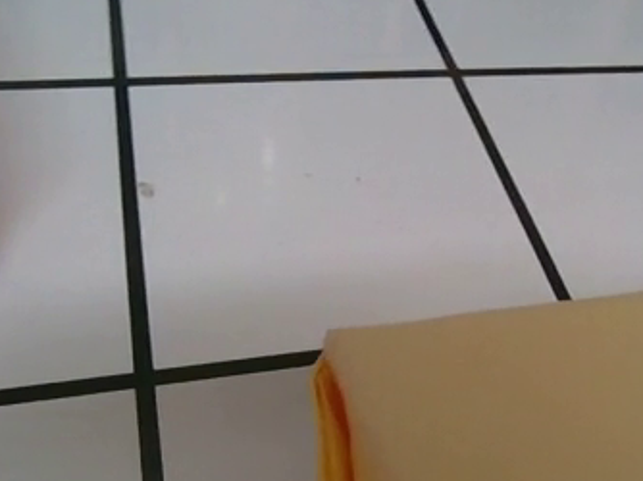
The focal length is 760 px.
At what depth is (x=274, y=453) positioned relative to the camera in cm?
14.9

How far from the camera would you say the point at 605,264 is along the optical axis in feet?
0.63

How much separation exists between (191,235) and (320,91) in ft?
0.22

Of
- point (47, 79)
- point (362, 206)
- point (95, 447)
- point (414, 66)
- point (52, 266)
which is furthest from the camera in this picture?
point (414, 66)

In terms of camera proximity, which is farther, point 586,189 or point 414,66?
point 414,66

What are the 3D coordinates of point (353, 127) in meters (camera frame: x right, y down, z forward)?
(0.009, -0.031, 0.221)

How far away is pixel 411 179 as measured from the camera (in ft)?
0.68

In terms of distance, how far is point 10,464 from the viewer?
0.14 meters

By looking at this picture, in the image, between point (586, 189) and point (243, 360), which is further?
point (586, 189)

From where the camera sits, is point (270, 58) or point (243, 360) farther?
point (270, 58)

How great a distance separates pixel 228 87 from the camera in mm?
229

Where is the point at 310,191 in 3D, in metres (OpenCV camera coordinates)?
(-0.002, -0.012, 0.202)

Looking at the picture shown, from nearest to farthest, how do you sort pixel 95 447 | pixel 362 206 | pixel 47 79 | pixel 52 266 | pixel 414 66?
pixel 95 447
pixel 52 266
pixel 362 206
pixel 47 79
pixel 414 66

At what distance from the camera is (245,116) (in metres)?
0.22

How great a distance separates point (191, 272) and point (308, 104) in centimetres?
7.1

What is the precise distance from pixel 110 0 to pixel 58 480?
0.534 ft

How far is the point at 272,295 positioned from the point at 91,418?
48 mm

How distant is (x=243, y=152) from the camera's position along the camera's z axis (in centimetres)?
21.0

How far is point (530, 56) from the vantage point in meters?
0.26

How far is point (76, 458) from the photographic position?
0.15 metres

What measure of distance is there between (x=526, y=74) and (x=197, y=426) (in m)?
0.16

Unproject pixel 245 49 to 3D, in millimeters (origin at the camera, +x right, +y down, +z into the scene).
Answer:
(-22, -57, 242)

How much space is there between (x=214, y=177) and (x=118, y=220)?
0.089ft
